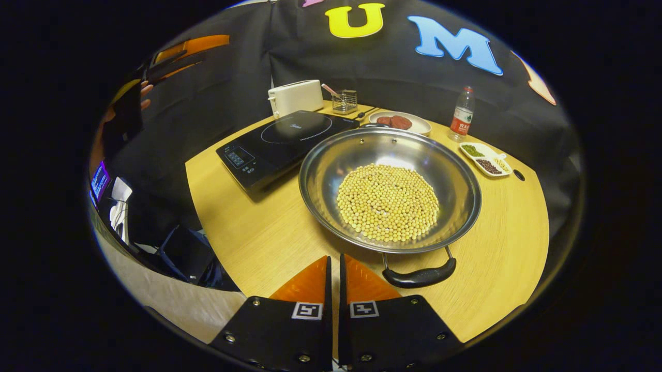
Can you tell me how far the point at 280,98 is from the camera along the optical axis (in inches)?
18.63

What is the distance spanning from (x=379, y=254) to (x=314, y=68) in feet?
3.190

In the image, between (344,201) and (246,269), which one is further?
(344,201)

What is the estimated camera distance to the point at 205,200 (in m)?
0.283

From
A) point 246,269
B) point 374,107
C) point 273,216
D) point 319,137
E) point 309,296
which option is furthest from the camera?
point 374,107

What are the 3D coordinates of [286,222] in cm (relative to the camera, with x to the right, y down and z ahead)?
(-7.0, 5.7, 24.6)

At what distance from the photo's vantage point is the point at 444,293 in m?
0.136

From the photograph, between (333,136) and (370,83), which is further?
(370,83)

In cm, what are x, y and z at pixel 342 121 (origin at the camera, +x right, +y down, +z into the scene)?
(2.7, -21.1, 41.2)

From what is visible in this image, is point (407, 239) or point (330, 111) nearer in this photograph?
point (407, 239)

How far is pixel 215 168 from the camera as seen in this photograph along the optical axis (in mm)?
371

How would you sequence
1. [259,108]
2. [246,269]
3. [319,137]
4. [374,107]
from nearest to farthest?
[246,269], [319,137], [374,107], [259,108]

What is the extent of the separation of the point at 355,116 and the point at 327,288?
2.033 feet

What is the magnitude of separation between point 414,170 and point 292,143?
0.257 meters

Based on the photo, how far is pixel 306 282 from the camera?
9.8cm

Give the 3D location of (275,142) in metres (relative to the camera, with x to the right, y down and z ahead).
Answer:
(-0.127, -0.120, 0.342)

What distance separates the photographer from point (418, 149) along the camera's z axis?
28.6 cm

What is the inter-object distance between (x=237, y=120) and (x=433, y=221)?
1.144 metres

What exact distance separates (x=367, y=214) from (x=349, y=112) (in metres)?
0.521

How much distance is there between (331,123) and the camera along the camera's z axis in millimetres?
402

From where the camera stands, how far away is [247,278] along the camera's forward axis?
17.4 cm

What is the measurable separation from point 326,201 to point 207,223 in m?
0.232

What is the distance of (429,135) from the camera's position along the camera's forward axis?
44.5 cm
